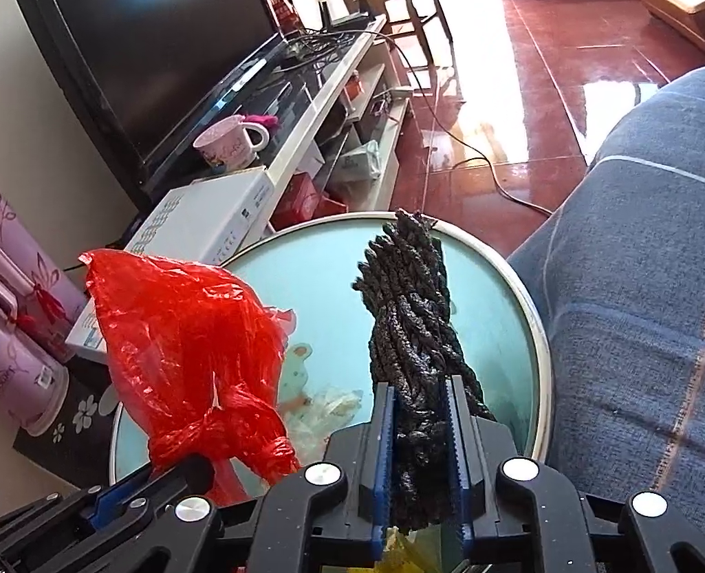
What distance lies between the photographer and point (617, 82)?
1.35m

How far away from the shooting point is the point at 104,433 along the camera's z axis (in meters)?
0.44

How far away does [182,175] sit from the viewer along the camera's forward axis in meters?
0.73

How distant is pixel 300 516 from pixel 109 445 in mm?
480

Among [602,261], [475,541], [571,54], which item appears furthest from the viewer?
[571,54]

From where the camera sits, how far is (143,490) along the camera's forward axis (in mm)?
137

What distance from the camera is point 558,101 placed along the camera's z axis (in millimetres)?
1380

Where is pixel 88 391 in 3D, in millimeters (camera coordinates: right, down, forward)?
(-377, 144, 502)

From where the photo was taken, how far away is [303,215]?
83.3cm

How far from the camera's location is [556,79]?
149.9 cm

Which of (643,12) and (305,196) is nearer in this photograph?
(305,196)

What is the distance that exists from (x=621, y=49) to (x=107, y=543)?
2330 mm

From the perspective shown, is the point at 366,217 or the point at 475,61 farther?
the point at 475,61

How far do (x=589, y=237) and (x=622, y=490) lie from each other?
10.4 centimetres

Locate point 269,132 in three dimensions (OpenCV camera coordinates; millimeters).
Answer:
(-175, -312, 821)

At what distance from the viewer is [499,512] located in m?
0.07

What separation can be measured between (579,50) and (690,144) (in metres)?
2.04

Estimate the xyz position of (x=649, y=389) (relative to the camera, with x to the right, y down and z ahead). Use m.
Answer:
(0.090, 0.032, 0.104)

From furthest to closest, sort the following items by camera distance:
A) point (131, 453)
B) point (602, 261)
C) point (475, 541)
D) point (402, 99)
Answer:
point (402, 99)
point (131, 453)
point (602, 261)
point (475, 541)

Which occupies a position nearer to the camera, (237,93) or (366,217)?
(366,217)

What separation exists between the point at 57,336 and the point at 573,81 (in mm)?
1881

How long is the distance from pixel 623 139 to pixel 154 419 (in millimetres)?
265

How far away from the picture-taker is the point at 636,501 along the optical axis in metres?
0.06
